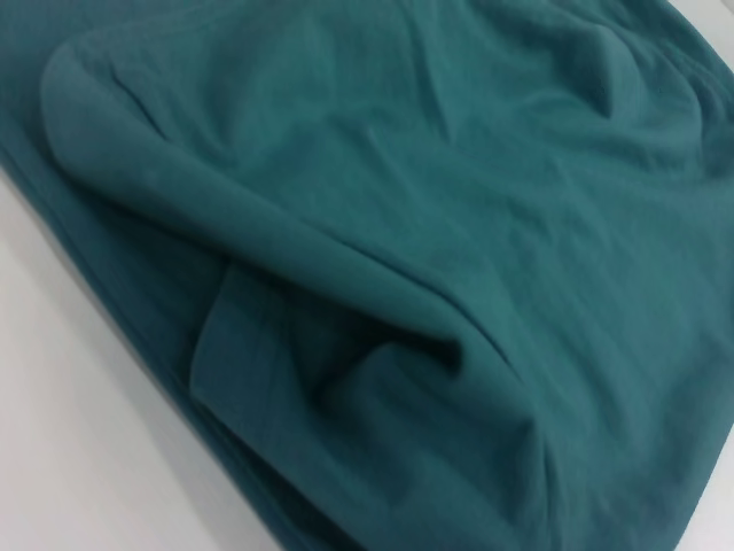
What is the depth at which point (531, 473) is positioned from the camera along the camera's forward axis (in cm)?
21.8

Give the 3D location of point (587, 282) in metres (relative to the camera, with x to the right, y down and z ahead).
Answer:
(0.102, 0.001, 0.315)

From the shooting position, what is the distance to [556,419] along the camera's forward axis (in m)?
0.253

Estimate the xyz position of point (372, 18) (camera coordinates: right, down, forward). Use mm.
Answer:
(5, -111, 298)

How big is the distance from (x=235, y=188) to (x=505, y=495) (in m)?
0.124

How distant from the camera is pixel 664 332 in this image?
0.326 metres

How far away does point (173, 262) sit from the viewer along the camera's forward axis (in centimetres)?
21.5

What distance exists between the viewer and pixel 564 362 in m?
0.277

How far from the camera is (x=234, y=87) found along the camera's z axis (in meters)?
0.259

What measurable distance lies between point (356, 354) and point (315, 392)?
1.8 cm

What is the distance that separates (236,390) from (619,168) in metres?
0.272

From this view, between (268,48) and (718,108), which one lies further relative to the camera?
(718,108)

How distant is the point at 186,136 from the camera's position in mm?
235

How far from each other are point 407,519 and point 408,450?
1.9 cm

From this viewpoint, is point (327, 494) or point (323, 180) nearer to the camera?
point (327, 494)

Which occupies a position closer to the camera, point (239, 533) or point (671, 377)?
point (239, 533)

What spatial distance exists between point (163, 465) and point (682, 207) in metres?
0.333

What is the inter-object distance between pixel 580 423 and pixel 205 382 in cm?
14.3

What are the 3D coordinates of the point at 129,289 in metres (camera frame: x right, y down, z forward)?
(-0.067, 0.003, 0.205)

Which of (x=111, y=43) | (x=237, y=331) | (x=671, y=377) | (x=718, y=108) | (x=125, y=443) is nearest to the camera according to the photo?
(x=125, y=443)

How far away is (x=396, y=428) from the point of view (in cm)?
21.1

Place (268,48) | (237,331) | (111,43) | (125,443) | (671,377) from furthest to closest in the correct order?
1. (671,377)
2. (268,48)
3. (111,43)
4. (237,331)
5. (125,443)

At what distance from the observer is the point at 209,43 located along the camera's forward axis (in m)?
0.267
